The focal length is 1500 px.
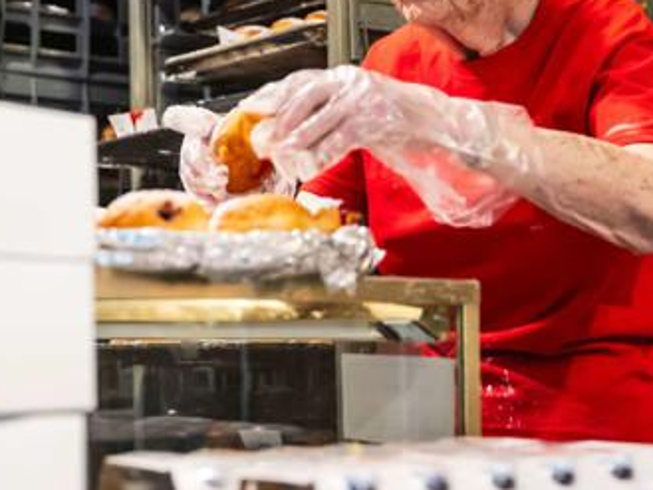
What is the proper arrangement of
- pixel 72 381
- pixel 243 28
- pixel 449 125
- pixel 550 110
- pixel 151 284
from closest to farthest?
1. pixel 72 381
2. pixel 151 284
3. pixel 449 125
4. pixel 550 110
5. pixel 243 28

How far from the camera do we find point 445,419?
152cm

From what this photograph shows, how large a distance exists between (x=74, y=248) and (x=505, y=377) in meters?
1.02

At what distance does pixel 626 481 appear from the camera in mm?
1203

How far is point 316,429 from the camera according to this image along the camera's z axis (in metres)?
1.55

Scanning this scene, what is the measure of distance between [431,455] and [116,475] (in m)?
0.24

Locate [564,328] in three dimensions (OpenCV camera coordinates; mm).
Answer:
(285, 100, 1844)

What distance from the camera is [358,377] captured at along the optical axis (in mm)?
1595

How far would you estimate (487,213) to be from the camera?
1641 mm

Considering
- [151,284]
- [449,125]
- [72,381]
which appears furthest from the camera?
[449,125]

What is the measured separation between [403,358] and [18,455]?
71cm

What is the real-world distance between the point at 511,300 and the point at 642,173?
31 cm

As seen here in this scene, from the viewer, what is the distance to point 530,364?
1.87 m

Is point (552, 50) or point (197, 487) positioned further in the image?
point (552, 50)

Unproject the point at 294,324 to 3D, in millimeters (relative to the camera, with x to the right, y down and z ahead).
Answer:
(-31, 76, 1446)

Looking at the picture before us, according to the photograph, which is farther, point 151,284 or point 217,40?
point 217,40

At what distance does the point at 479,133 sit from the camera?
4.93ft

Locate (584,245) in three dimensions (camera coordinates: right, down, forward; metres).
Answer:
(0.31, 0.00, 1.83)

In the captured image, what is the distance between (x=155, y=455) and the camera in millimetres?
1173

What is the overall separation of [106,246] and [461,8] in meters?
0.84

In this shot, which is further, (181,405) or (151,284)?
(181,405)

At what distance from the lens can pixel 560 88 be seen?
1.88m

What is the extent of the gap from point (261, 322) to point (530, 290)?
0.58m
